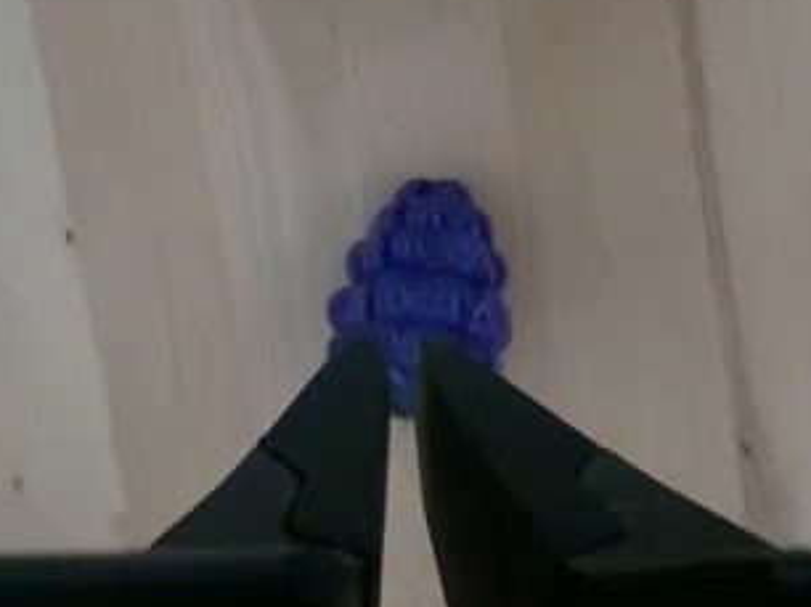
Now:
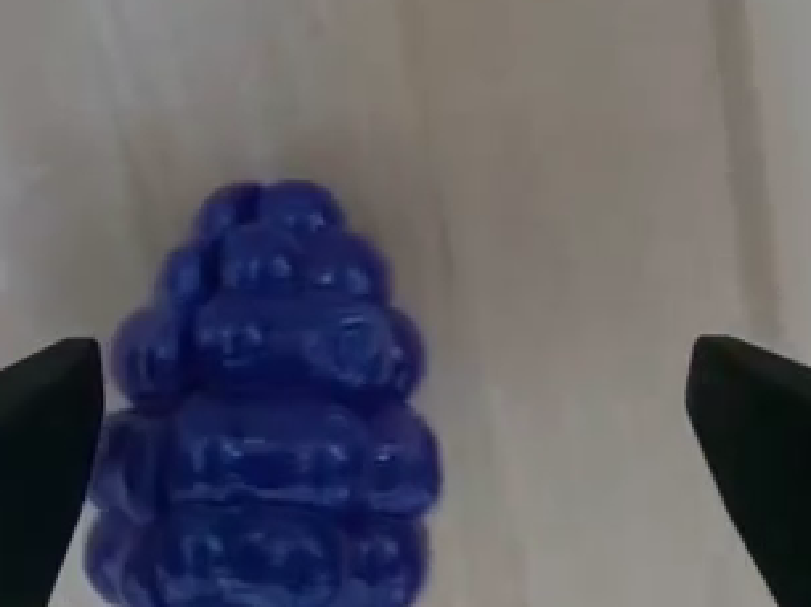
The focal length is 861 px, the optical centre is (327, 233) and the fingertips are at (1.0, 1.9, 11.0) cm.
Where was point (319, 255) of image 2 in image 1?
[456, 215]
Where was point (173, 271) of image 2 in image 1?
[381, 218]
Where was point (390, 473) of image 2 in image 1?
[484, 317]
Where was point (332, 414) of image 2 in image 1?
[456, 286]
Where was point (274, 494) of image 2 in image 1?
[425, 313]
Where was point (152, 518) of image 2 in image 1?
[363, 326]
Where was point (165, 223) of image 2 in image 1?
[378, 194]
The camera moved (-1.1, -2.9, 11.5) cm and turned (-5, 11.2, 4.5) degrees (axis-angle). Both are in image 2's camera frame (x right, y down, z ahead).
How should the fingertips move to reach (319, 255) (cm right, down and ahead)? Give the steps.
Same point in image 1: (456, 215)
Lens distortion: small
With the camera's turn undone = (456, 215) rotated by (5, -11.2, -4.5) degrees = (282, 136)
Disparity in y = 136 − 255 = -119 px
Pixels from centre = 136 − 233 = -97 px
Depth = (focal length × move down − pixels from centre × move ahead) / disparity = (861 × (-2.9) − (-97) × 11.5) / (-119) = (-2496.9 − (-1115.5)) / (-119) = -1381.4 / (-119) = 11.6 cm
Right of the camera = (x − centre x) × depth / focal length = (319 − 327) × 11.6 / 861 = -0.1 cm
Down from the camera = (y − centre y) × depth / focal length = (255 − 233) × 11.6 / 861 = 0.3 cm
From the fingertips = (right, down, depth) − fingertips = (-0.1, 0.3, 11.6) − (1.0, 1.9, 11.0) = (-1.1, -1.6, 0.6) cm
Between the fingers? maybe
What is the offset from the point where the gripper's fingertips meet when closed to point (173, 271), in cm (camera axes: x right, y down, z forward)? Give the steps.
Same point in image 1: (381, 218)
Lens distortion: small
With the camera's turn undone = (381, 218) rotated by (5, -11.2, -4.5) degrees = (207, 144)
Disparity in y = 144 − 271 = -127 px
Pixels from centre = 144 − 233 = -89 px
Depth = (focal length × move down − pixels from centre × move ahead) / disparity = (861 × (-2.9) − (-89) × 11.5) / (-127) = (-2496.9 − (-1023.5)) / (-127) = -1473.4 / (-127) = 11.6 cm
Right of the camera = (x − centre x) × depth / focal length = (173 − 327) × 11.6 / 861 = -2.1 cm
Down from the camera = (y − centre y) × depth / focal length = (271 − 233) × 11.6 / 861 = 0.5 cm
From the fingertips = (right, down, depth) − fingertips = (-2.1, 0.5, 11.6) − (1.0, 1.9, 11.0) = (-3.1, -1.4, 0.6) cm
Between the fingers? maybe
